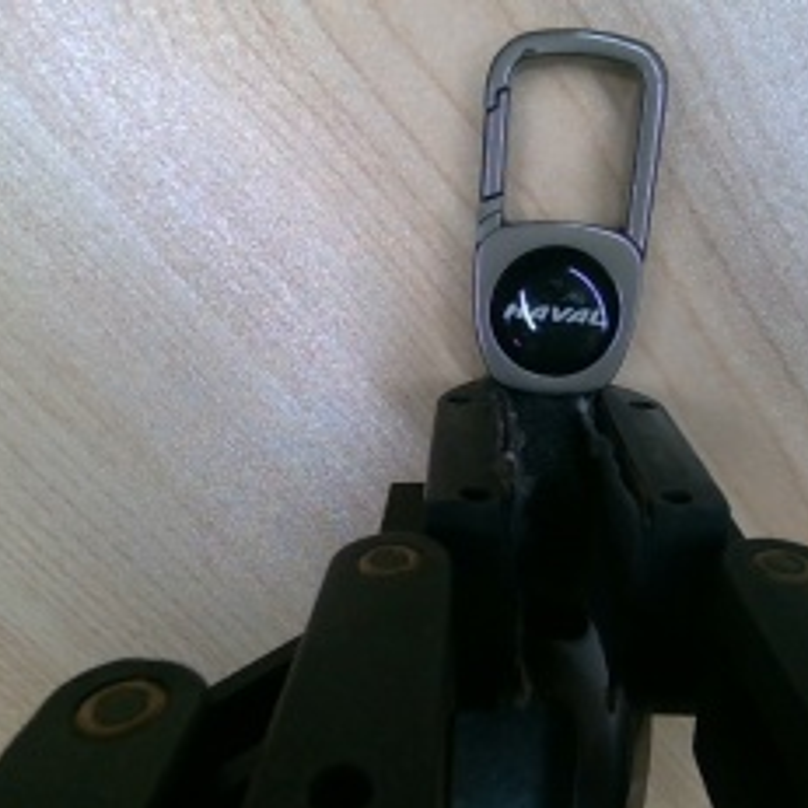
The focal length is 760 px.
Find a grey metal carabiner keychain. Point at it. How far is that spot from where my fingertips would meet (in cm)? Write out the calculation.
Where the fingertips would meet: pixel (541, 477), depth ≈ 11.2 cm
Grey metal carabiner keychain: pixel (557, 271), depth ≈ 7.9 cm
Forward = object depth - fingertip depth = 7.9 - 11.2 = -3.3 cm
Right of the fingertips ≈ -0.1 cm
Down from the fingertips ≈ -2.4 cm
Distance = sqrt(forward^2 + right^2 + down^2) = sqrt((-3.3)^2 + (-0.1)^2 + (-2.4)^2) = 4.1 cm
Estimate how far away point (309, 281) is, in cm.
10.0
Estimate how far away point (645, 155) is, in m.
0.092
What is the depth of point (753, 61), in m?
0.091
